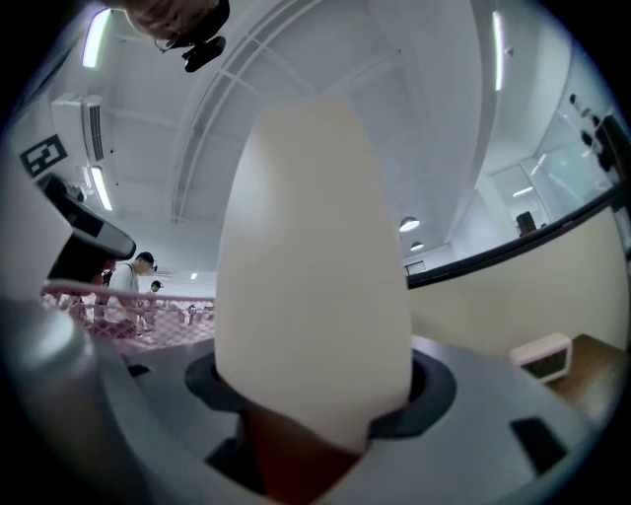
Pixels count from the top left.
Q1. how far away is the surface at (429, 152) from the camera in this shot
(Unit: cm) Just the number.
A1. 229.0

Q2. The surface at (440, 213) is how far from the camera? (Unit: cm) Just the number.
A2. 376.4

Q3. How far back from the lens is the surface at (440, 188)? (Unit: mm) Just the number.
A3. 2851

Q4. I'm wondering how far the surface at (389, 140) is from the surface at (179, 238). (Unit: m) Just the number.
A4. 5.561

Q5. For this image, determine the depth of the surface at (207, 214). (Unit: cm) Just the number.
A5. 338.9

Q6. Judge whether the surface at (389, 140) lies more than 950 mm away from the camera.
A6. yes

